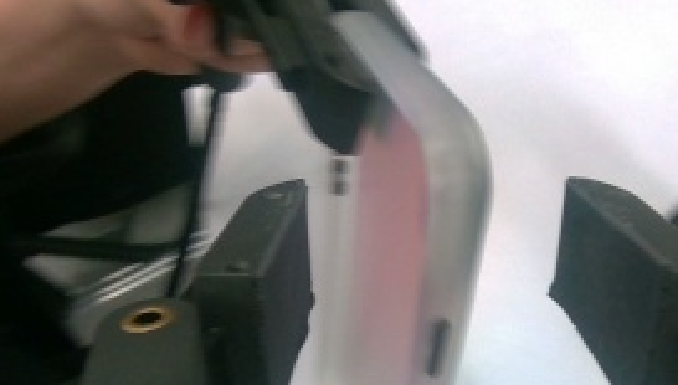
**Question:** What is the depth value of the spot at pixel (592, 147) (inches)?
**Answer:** The spot at pixel (592, 147) sits about 11.1 inches away.

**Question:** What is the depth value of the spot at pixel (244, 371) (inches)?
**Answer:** The spot at pixel (244, 371) sits about 3.1 inches away.

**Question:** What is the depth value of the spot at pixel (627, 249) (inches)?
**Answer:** The spot at pixel (627, 249) sits about 3.2 inches away.

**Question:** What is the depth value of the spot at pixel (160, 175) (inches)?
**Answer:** The spot at pixel (160, 175) sits about 56.5 inches away.

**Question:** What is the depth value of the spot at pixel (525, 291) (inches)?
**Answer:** The spot at pixel (525, 291) sits about 9.4 inches away.

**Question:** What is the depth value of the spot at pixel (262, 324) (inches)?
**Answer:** The spot at pixel (262, 324) sits about 3.0 inches away.

